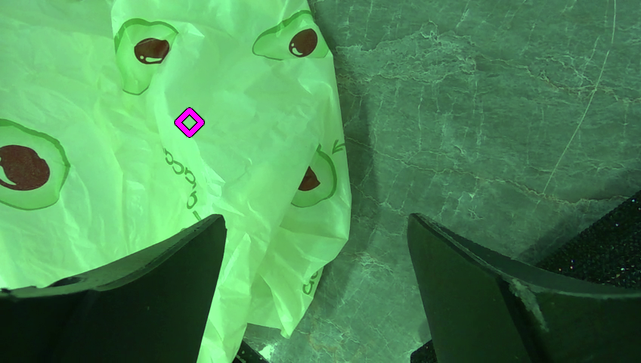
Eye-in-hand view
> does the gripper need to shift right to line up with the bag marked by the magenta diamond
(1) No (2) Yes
1
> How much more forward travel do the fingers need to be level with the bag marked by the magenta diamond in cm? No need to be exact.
6 cm
